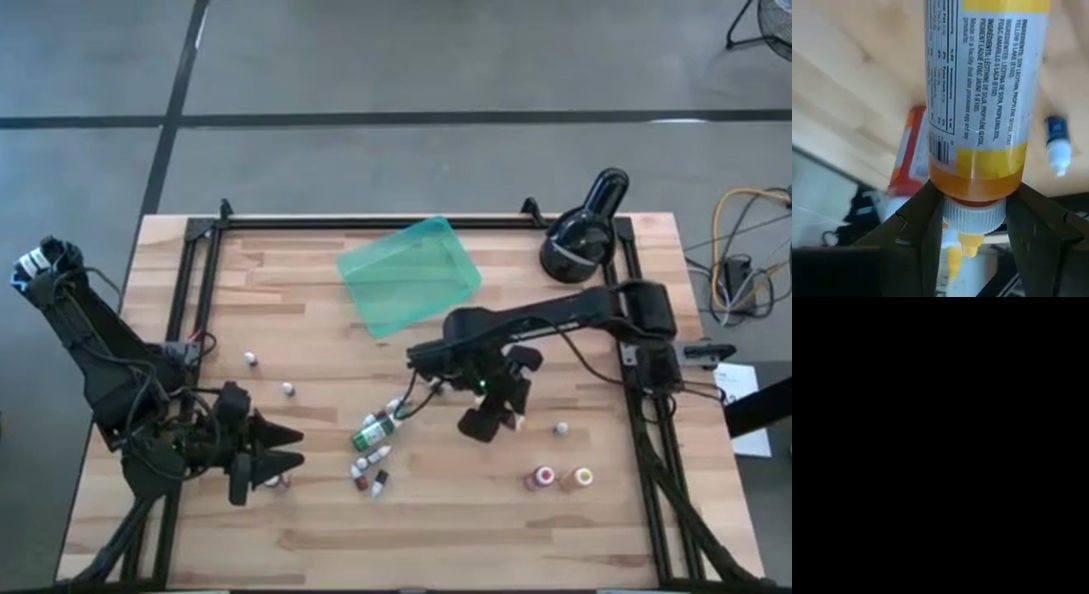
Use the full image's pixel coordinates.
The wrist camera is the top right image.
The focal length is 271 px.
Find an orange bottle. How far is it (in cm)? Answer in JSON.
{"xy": [981, 91], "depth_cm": 7.1}
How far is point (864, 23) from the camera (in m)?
0.165
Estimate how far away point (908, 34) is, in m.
0.168
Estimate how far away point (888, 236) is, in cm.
6.2
